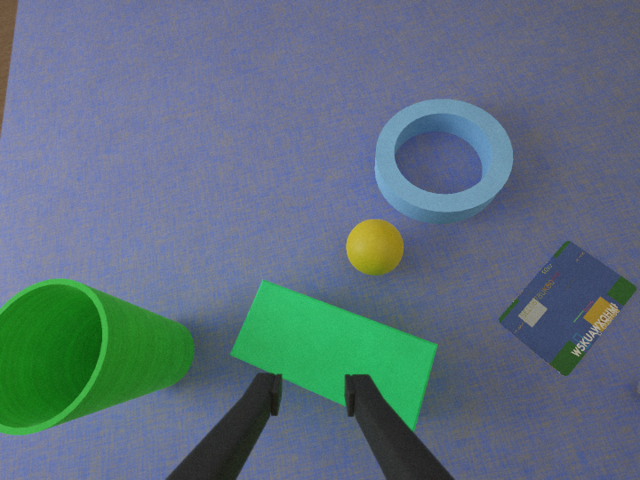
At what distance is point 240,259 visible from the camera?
0.936 feet

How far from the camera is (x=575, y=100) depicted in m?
0.29

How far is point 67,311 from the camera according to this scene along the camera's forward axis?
0.20 m

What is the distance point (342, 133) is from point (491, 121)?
12.6cm

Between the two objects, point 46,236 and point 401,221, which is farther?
point 46,236

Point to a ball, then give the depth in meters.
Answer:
(374, 247), 0.230 meters

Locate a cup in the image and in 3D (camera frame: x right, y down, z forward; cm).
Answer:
(68,352), at (-16.2, 7.2, 21.3)

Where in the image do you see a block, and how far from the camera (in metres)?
[333,349], 0.199 metres

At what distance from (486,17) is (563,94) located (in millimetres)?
116

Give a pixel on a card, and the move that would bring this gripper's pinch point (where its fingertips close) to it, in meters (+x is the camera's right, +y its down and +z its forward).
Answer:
(567, 307), offset (0.181, -0.012, 0.101)

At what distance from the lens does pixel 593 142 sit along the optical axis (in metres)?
0.28

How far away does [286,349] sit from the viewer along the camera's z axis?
0.20 meters

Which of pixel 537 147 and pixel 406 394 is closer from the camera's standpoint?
pixel 406 394

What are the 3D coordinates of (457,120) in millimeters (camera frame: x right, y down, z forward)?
(117, -102, 282)

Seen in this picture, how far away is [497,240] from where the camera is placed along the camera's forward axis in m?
0.26

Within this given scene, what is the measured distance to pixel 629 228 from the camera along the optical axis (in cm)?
25.3

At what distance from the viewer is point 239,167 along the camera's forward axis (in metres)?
0.32

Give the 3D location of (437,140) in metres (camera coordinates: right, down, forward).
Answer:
(0.106, -0.090, 0.299)

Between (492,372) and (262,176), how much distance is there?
0.801 feet

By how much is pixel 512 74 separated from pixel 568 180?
11.7 centimetres

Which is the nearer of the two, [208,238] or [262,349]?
[262,349]
